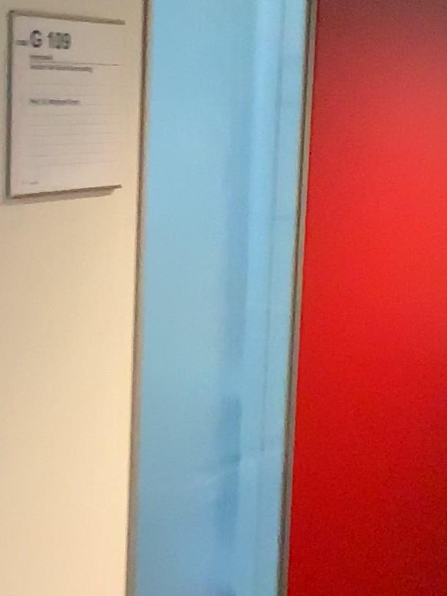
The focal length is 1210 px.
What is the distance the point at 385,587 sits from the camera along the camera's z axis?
8.41ft

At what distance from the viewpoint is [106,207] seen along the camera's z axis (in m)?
1.52

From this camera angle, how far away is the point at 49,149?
1420 mm

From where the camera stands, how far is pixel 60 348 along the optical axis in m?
1.50

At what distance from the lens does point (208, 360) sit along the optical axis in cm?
206

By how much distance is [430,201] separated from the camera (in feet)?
8.12

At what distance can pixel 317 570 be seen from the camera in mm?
2197

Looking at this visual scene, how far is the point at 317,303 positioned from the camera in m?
2.07
